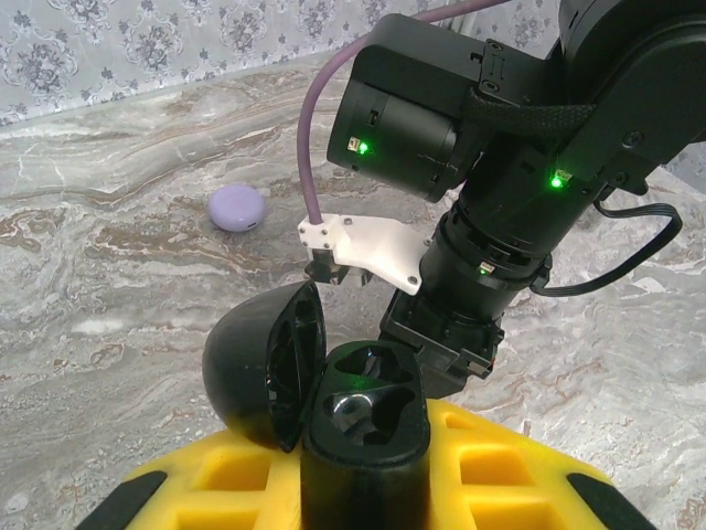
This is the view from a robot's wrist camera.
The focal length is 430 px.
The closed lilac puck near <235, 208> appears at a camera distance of 0.383 metres.
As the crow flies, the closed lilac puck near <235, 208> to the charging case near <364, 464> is 0.351 metres.
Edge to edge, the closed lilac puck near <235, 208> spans 0.049 metres.
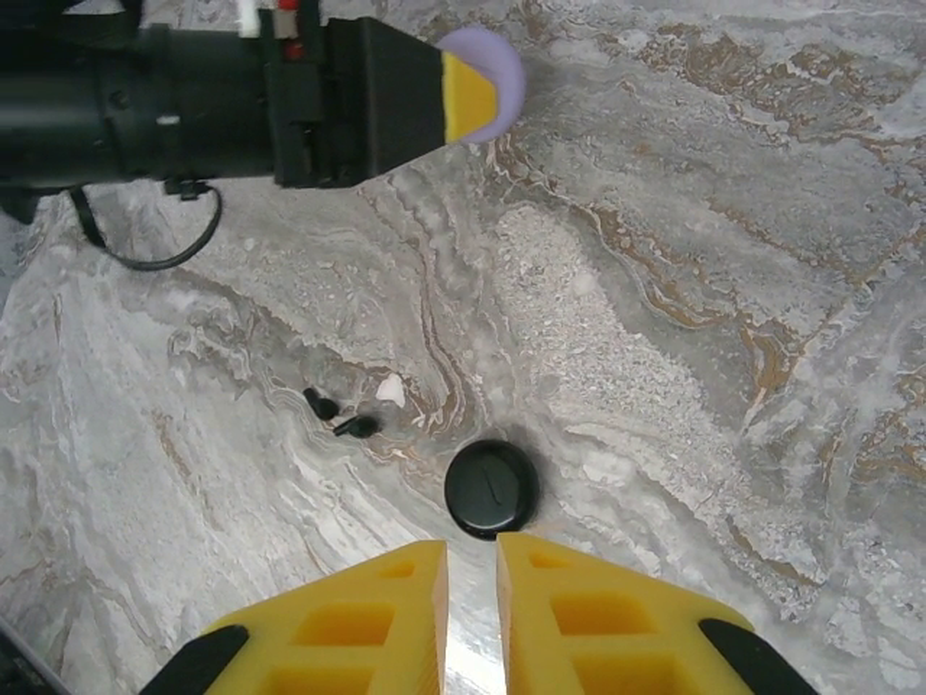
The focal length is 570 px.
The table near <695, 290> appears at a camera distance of 0.263 metres.
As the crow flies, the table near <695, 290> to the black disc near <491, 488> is 0.134 metres.
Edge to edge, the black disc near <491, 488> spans 0.047 metres.
